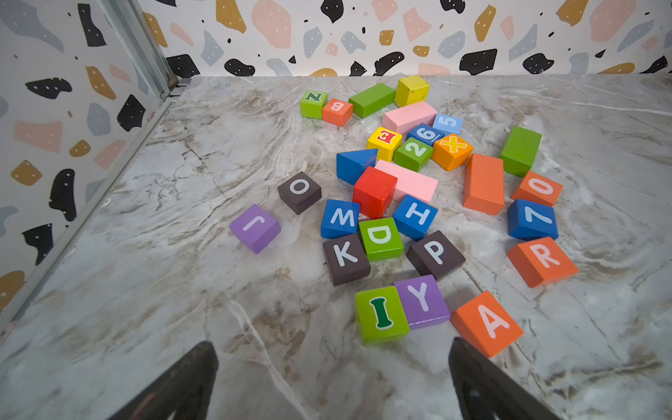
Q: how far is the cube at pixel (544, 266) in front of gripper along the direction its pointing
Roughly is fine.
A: 0.07 m from the fingertips.
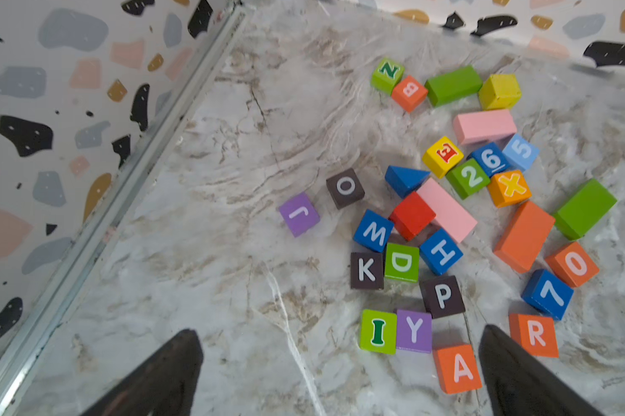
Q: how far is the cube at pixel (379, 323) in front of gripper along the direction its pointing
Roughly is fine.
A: 0.10 m from the fingertips.
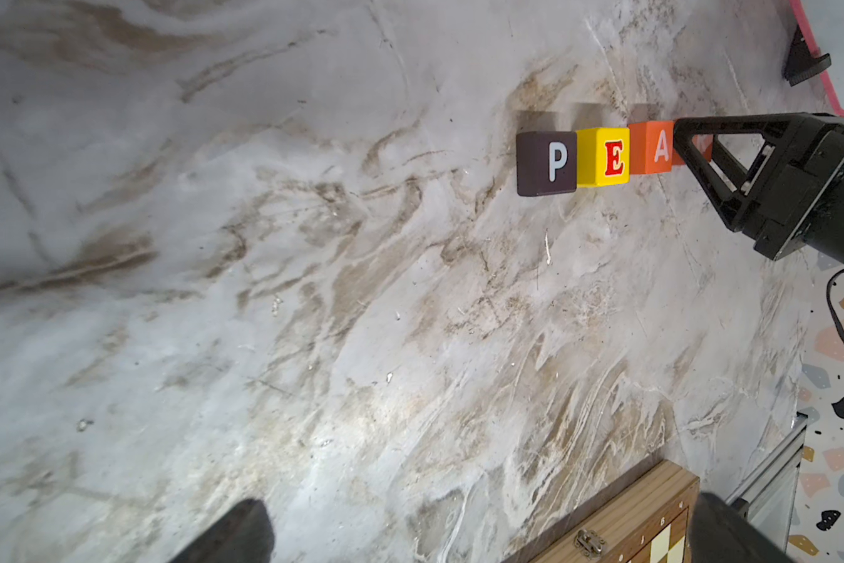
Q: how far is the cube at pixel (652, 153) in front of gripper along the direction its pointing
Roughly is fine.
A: 0.20 m from the fingertips.
